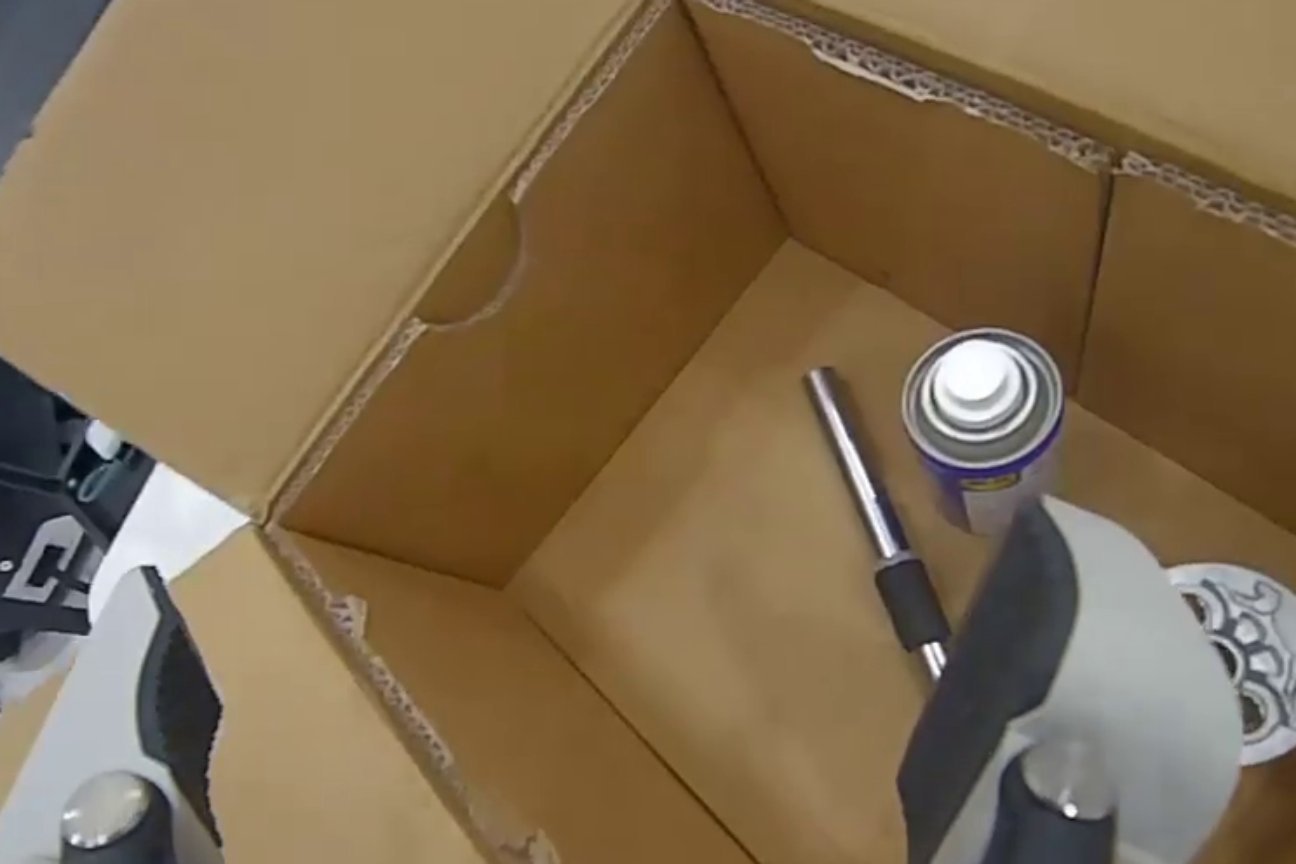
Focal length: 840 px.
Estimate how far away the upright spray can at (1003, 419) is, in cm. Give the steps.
Physical size ≈ 4.4 cm
Endpoints: (921, 458), (1065, 391)
Apparent size = √((1065 − 921)² + (458 − 391)²) = 159 px
Distance from the camera = focal length × physical size / apparent size = 840 × 4.4 / 159 = 23.2 cm
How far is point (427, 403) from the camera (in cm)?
30.6
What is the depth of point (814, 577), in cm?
35.3
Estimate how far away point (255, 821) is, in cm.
23.1
